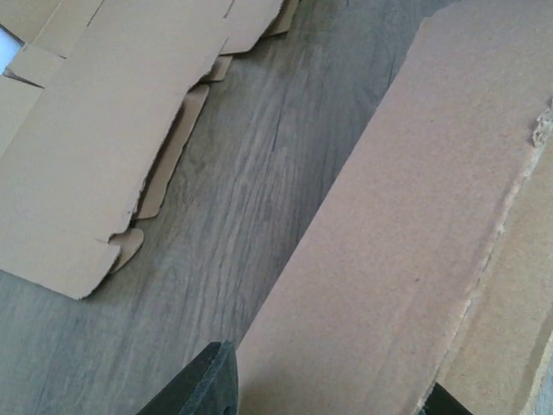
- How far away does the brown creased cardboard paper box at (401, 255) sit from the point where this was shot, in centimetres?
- 8.1cm
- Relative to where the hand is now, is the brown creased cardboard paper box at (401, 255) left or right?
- right
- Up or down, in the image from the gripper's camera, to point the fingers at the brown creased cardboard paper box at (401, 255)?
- up
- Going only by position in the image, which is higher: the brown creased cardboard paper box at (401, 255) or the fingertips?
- the brown creased cardboard paper box at (401, 255)
